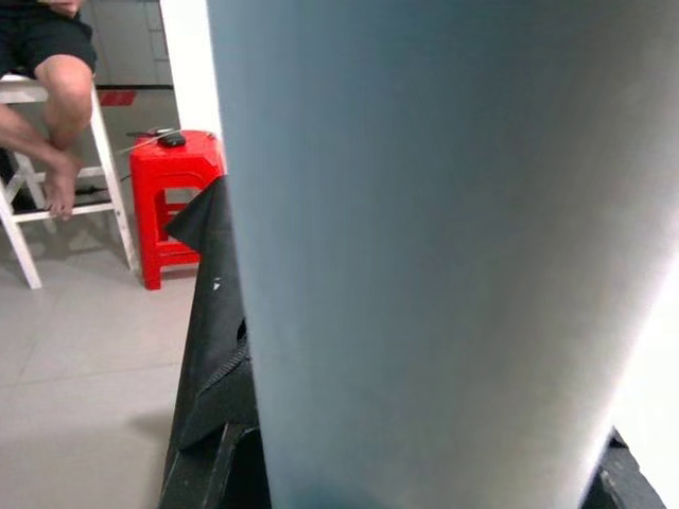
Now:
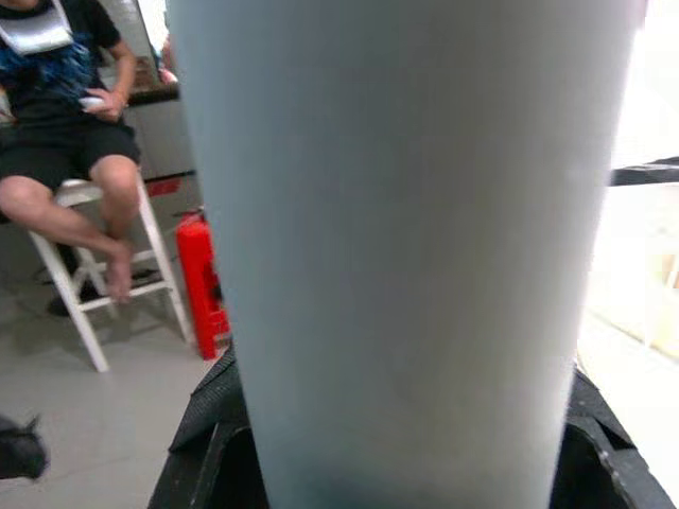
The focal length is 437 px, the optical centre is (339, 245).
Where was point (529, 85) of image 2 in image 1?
out of view
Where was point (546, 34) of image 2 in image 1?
out of view
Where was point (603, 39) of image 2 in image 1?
out of view
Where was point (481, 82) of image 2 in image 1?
out of view
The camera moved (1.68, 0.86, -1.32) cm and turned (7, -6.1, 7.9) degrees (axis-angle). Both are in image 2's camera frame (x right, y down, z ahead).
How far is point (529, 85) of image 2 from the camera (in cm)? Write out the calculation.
In image 1: out of view, so can't triangulate
Estimated depth ≈ 4.1 cm
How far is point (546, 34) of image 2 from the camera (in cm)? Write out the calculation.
In image 1: out of view, so can't triangulate
Estimated depth ≈ 4.0 cm
